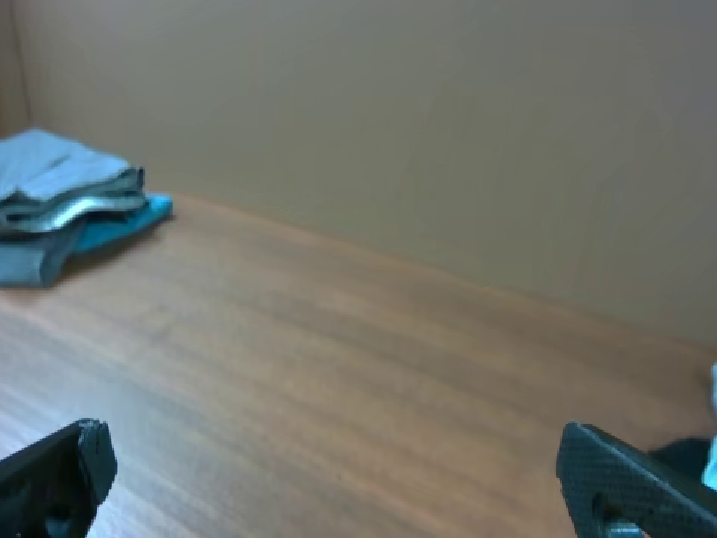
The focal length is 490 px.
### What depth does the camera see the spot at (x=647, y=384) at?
49.3 cm

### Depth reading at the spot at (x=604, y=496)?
8.3 cm

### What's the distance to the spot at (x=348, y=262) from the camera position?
65.6 cm

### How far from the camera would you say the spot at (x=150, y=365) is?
42.2 cm

